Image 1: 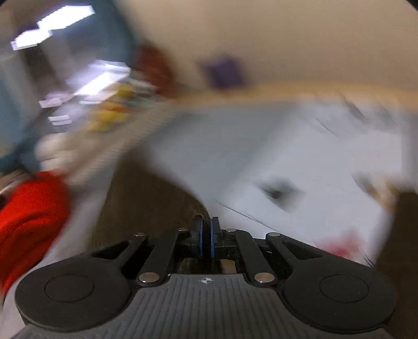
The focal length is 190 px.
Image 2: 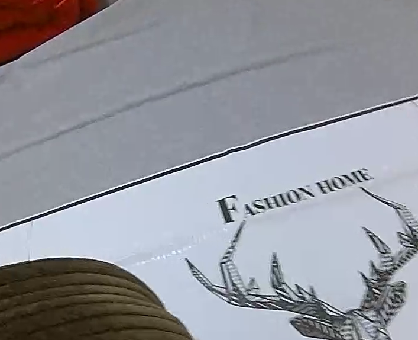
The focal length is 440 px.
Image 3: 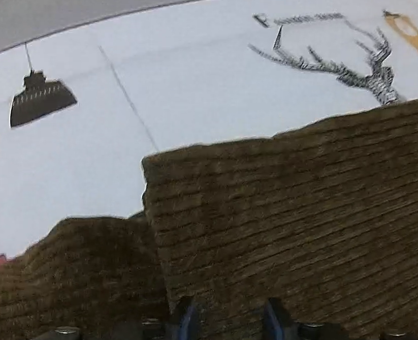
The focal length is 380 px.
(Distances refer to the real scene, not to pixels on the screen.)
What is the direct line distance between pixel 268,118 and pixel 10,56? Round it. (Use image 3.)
Taking depth into account, pixel 268,118 and pixel 10,56 are 0.25 m apart.

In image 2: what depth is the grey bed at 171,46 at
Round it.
The photo places the grey bed at 171,46 at a depth of 0.59 m.

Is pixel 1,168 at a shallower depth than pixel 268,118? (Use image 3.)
Yes.

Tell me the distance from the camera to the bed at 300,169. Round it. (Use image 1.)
The camera sees the bed at 300,169 at a depth of 0.36 m.

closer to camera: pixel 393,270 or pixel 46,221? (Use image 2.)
Looking at pixel 393,270 and pixel 46,221, what sits nearer the lens is pixel 393,270.

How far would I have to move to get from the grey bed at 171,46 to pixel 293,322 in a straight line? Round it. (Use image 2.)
The estimated distance from pixel 293,322 to the grey bed at 171,46 is 0.43 m.

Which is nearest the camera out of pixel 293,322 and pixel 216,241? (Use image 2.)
From the camera's viewpoint, the closer of pixel 293,322 and pixel 216,241 is pixel 293,322.

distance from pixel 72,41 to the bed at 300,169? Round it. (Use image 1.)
The real-world distance between pixel 72,41 and the bed at 300,169 is approximately 2.50 m.

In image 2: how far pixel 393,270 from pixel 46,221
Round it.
A string stretched from pixel 393,270 to pixel 46,221 would measure 0.30 m.

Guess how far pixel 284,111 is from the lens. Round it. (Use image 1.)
Measured from the camera, pixel 284,111 is 0.59 m away.

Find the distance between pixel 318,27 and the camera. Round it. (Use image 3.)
The camera sees pixel 318,27 at a depth of 0.41 m.

